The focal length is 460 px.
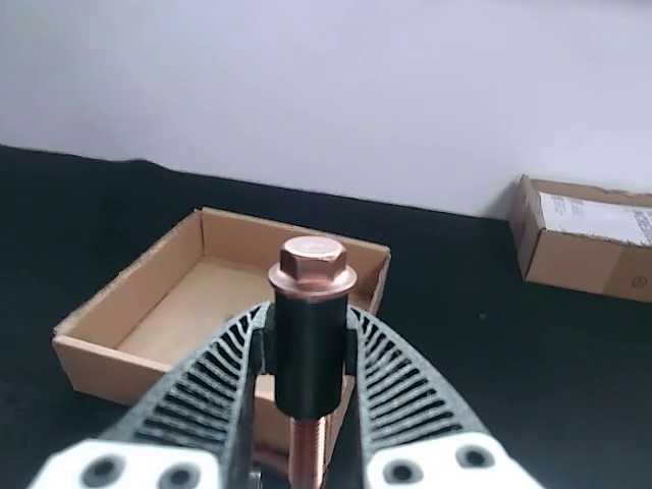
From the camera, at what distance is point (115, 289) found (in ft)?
0.986

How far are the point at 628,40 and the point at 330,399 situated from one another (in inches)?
16.98

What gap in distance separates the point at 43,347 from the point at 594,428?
13.99 inches

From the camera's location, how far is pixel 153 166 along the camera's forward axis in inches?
23.54

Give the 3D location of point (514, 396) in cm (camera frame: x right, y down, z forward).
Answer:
(12.0, 9.9, 28.8)

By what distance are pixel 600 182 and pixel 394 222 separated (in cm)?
20.4

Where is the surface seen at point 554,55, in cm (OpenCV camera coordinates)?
(20.7, -16.1, 41.0)

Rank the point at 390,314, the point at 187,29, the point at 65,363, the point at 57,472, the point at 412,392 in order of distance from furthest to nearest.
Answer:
1. the point at 187,29
2. the point at 390,314
3. the point at 65,363
4. the point at 412,392
5. the point at 57,472

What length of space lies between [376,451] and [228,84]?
0.450 m

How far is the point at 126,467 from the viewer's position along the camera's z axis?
0.236 ft

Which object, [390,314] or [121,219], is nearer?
[390,314]

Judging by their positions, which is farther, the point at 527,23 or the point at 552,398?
the point at 527,23

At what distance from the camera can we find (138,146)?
1.731 feet

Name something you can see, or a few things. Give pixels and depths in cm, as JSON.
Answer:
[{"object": "copper bolt", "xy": [313, 262], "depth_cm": 11.7}, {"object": "black sleeve", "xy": [308, 350], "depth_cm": 11.9}]

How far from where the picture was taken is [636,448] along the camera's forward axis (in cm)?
25.6

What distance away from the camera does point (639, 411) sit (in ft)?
0.915

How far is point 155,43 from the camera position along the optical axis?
1.528 ft

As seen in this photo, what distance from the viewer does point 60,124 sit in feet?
1.745
